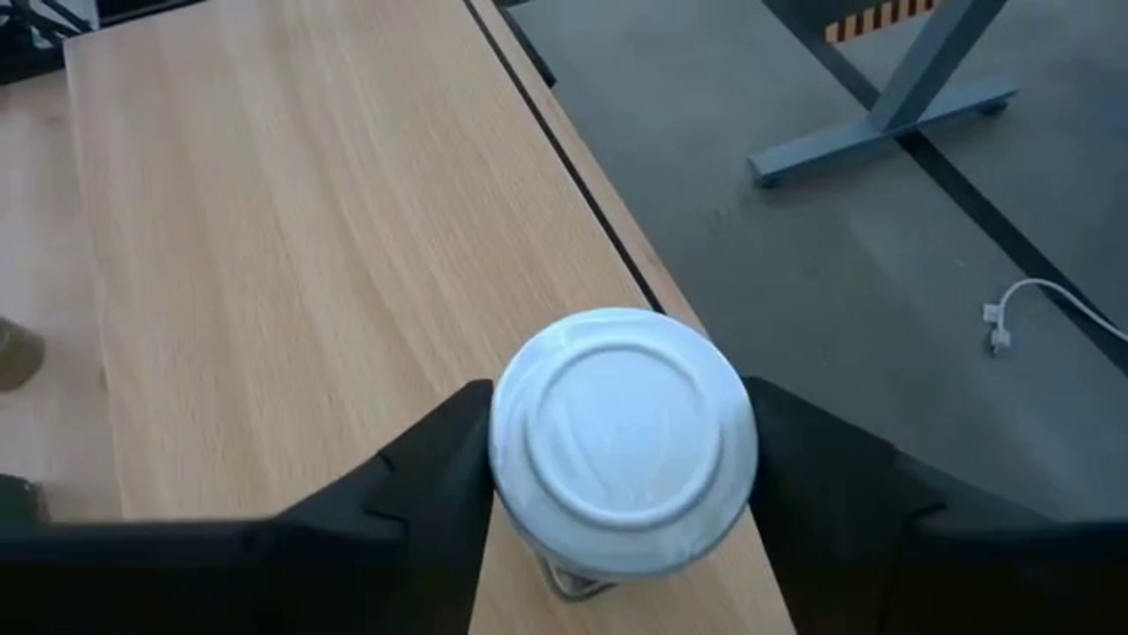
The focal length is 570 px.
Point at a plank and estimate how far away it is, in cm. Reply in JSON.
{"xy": [349, 237], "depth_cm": 24.0}
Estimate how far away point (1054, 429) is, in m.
1.095
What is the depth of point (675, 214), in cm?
132.4
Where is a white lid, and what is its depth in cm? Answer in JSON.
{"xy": [621, 417], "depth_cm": 9.2}
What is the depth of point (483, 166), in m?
0.257
